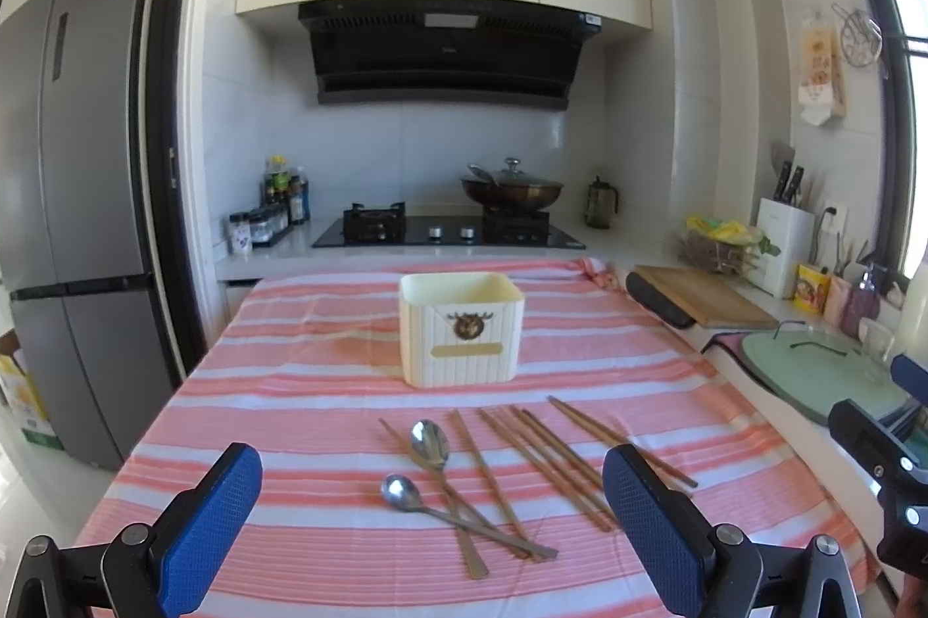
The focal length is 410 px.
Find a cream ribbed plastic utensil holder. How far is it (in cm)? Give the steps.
Position in the image: (462, 340)
Edge pixels: (400, 331), (522, 327)
Size in the image = √((522 - 400)² + (331 - 327)²) = 122 px
Real size ≈ 16.3 cm
Depth = focal length × real size / size in the image = 410 × 16.3 / 122 = 54.8 cm
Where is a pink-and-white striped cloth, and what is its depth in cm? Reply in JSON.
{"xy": [566, 370], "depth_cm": 59.6}
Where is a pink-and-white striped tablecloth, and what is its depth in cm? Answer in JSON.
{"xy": [316, 594], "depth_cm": 27.2}
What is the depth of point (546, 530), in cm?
33.5
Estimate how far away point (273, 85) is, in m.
1.234
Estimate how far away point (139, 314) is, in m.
0.918
